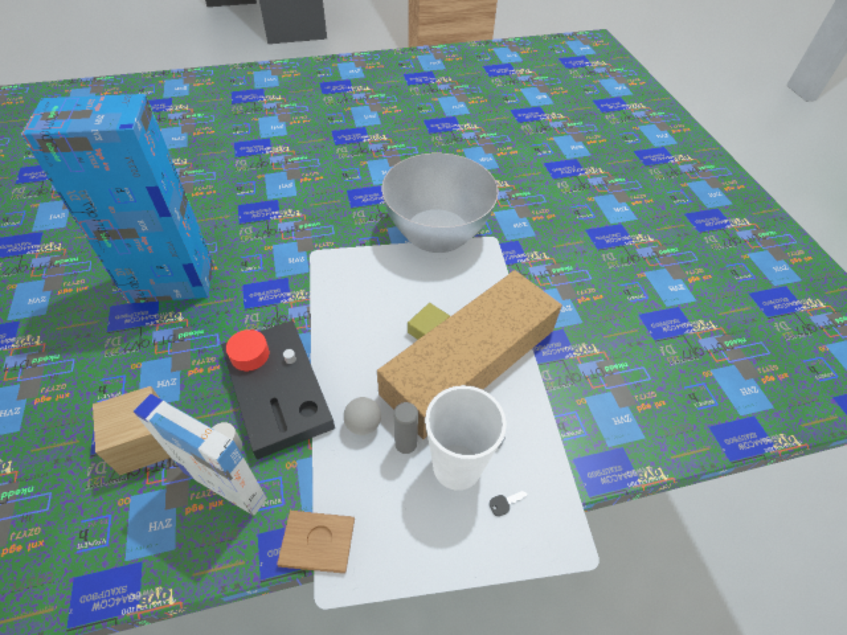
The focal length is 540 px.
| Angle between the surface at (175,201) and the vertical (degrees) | 0° |
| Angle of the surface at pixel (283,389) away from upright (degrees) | 90° |
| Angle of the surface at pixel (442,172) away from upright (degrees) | 19° |
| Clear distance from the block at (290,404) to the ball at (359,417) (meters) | 0.010m |
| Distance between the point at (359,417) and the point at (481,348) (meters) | 0.149m |
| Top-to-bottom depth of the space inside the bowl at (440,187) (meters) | 0.075m |
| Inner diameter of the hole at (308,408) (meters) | 0.020m |
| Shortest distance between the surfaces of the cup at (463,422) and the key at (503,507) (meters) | 0.021m |
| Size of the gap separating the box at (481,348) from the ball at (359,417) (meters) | 0.016m |
